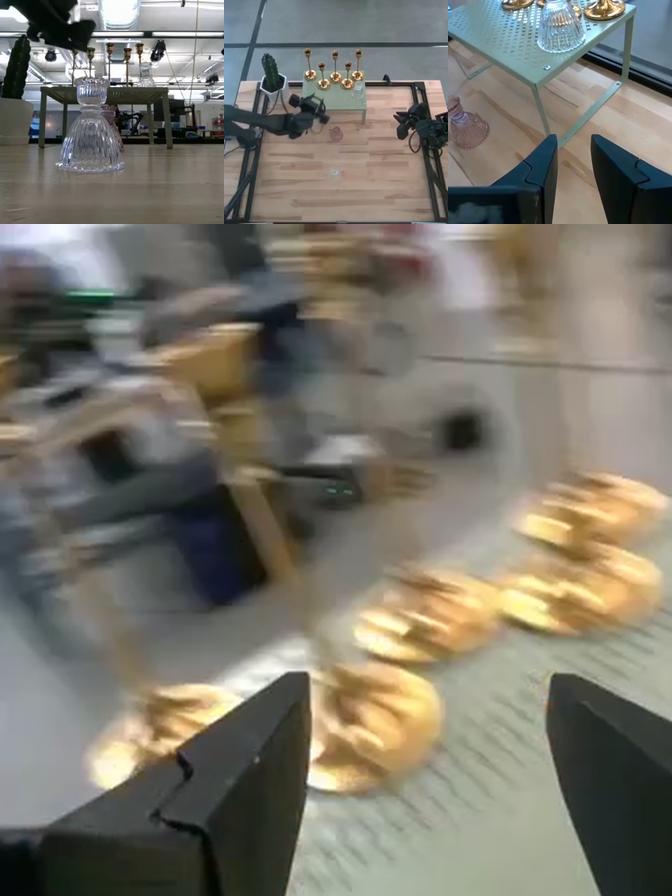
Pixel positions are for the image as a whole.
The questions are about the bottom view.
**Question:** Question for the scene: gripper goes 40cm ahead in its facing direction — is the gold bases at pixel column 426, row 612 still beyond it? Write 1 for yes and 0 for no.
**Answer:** 0

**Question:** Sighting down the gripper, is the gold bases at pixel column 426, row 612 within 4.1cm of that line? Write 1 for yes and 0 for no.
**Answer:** 0

